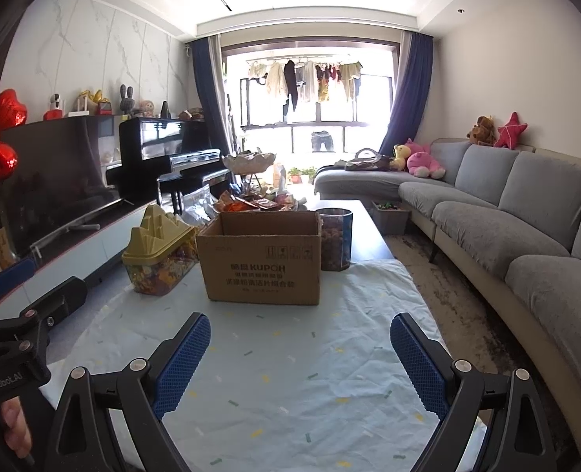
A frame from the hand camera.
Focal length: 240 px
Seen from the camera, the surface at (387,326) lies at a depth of 389mm.
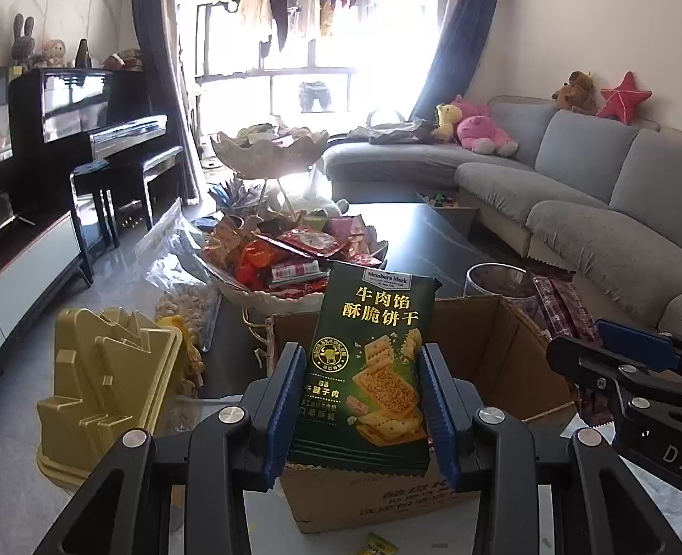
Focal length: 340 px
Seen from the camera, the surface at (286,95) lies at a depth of 3642mm.
